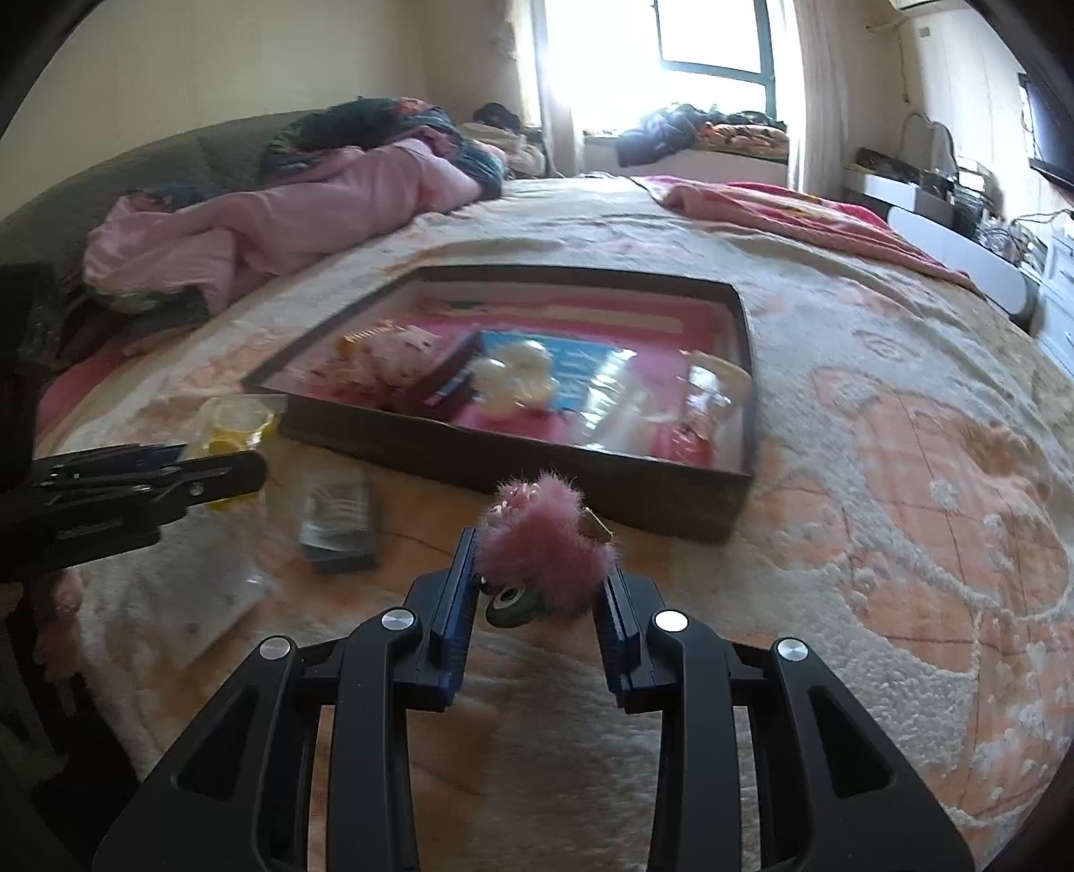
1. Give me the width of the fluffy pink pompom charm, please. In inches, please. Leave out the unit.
1.3
